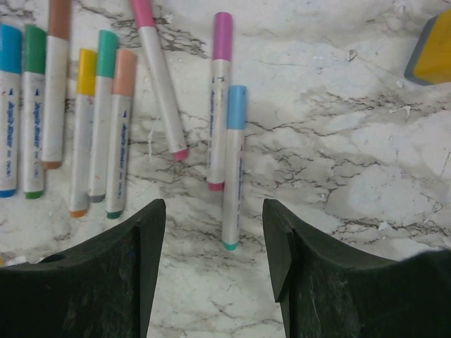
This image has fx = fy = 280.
### Say how far the pens located at (104, 127) is from the light-blue-capped pen located at (232, 169). Write numbers in words.
four inches

### The pens: how long? Write numbers in words.
five inches

### Please tell me the depth of the light-blue-capped pen as seen from the camera. Write numbers in words.
eight inches

### Camera distance of the pens? Write numbers in words.
eight inches

